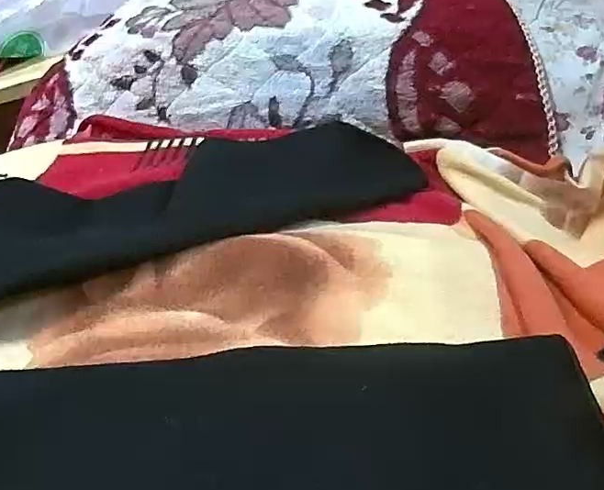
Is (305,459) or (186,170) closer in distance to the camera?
(305,459)

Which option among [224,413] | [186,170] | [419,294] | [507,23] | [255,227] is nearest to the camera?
[224,413]

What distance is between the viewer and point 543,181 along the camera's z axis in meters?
0.392

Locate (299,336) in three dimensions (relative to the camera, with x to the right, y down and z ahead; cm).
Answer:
(-0.1, 4.1, 25.1)

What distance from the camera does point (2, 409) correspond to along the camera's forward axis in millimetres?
200

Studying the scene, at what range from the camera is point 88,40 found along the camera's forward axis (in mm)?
558

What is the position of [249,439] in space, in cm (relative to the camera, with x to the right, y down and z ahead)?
(-1.9, 6.8, 19.2)

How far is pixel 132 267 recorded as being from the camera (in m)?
0.281

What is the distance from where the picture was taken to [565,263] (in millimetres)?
281

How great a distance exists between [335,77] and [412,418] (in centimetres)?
34.7

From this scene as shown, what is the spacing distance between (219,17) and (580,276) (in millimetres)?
403

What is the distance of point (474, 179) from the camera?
0.377 metres

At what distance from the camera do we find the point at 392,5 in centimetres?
50.4

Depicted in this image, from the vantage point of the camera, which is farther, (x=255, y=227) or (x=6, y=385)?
(x=255, y=227)

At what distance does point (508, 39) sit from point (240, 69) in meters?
0.240

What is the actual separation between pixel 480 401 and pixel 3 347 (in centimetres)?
22.9

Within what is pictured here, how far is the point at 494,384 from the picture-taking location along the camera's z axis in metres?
0.207

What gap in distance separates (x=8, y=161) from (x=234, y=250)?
0.931ft

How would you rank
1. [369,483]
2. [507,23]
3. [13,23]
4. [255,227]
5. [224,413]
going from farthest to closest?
[13,23] > [507,23] > [255,227] > [224,413] > [369,483]

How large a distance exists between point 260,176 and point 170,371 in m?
0.168

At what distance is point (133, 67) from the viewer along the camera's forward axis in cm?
49.9

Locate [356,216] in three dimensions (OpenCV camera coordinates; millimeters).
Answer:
(33, -18, 347)

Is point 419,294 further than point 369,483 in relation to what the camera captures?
Yes
